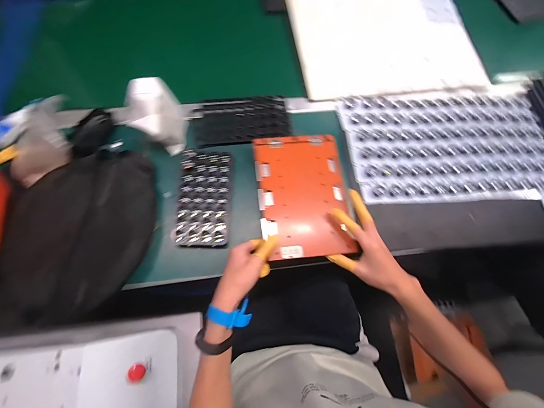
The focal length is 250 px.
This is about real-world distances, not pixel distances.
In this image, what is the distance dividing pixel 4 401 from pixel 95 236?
0.950 ft

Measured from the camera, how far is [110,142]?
53.5 cm

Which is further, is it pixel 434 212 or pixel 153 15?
pixel 153 15

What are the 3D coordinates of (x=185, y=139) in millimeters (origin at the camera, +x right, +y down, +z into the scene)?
(-186, -139, 545)

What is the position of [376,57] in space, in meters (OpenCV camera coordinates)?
(0.362, -0.505, 0.874)

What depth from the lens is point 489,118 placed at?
60.9cm

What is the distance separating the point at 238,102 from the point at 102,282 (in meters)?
0.449

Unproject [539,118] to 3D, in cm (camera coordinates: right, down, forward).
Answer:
(65.5, -21.1, 62.0)

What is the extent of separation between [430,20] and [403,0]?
0.096m

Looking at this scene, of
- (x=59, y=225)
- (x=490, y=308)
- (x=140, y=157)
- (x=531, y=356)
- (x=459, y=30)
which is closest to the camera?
(x=59, y=225)

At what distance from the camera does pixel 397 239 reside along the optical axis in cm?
50.0

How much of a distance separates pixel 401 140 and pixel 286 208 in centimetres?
32.3

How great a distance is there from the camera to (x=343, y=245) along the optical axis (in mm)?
457

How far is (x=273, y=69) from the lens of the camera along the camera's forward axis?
69.2 centimetres

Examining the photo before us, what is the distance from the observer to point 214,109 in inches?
22.64

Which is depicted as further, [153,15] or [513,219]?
[153,15]

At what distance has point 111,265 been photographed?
1.418 feet

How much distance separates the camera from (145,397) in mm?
467

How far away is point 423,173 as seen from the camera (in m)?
0.548

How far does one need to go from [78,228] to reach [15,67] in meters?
0.482

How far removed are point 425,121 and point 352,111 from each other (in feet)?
0.563

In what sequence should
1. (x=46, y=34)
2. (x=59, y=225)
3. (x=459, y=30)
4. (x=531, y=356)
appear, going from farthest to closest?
1. (x=531, y=356)
2. (x=459, y=30)
3. (x=46, y=34)
4. (x=59, y=225)

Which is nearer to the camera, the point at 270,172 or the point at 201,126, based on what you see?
the point at 270,172
